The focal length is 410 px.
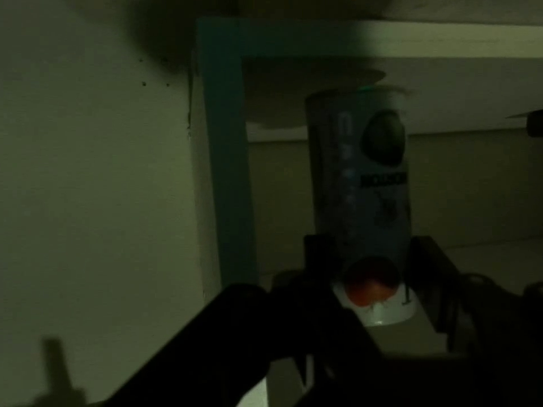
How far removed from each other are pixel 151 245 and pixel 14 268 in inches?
6.03

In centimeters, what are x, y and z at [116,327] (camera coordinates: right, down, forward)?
(-19.3, 15.6, 53.1)

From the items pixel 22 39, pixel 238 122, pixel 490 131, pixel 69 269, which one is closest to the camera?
pixel 238 122

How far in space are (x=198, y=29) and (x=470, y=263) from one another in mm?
569

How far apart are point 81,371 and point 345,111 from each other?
51.9 cm

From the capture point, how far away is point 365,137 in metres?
0.15

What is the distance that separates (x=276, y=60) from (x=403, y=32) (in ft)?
0.16

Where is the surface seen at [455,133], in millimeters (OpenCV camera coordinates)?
(263, -101, 580)

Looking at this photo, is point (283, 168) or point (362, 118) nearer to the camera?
point (362, 118)

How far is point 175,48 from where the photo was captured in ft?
1.62

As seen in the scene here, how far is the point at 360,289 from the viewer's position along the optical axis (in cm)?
15.2

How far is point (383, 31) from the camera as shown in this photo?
0.492 feet

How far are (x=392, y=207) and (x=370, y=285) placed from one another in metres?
0.03

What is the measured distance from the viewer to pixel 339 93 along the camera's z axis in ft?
0.49

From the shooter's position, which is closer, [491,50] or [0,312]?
[491,50]

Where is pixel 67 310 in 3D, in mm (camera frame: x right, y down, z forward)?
(-246, 130, 518)

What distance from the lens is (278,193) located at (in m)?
0.54

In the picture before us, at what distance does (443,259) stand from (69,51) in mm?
483

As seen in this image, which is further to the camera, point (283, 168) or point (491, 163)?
point (491, 163)

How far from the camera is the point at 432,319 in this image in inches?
5.49

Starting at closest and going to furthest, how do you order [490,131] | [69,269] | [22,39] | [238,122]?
[238,122], [22,39], [69,269], [490,131]

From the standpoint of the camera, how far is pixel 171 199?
53.1 centimetres

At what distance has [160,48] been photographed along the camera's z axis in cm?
49.5
